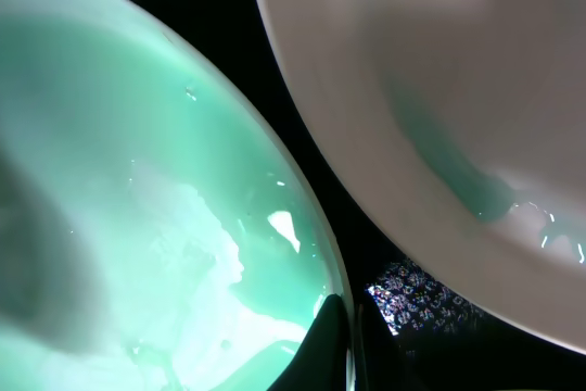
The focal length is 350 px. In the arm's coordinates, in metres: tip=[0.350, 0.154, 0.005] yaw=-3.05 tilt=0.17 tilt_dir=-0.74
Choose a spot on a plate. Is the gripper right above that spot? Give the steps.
Plate: pixel (496, 114)
Where the gripper would land: (348, 293)
Offset right in the picture ≈ 0.036 m
Offset up in the picture ≈ 0.055 m
Picture right, in the arm's axes = (cos(yaw), sin(yaw)) = (cos(-3.05), sin(-3.05)) = (-0.996, -0.091)
Picture up, in the arm's axes = (-sin(yaw), cos(yaw)) = (0.091, -0.996)
Move = offset right × picture right + offset up × picture up = 0.036 × (-0.996, -0.091) + 0.055 × (0.091, -0.996) = (-0.031, -0.058) m
Goal = tip + move = (0.350, 0.154) + (-0.031, -0.058) = (0.319, 0.096) m
Distance to move = √((-0.031)² + (-0.058)²) = 0.066 m
Lined up (within 0.02 m)? 0.066 ≥ 0.02, so no
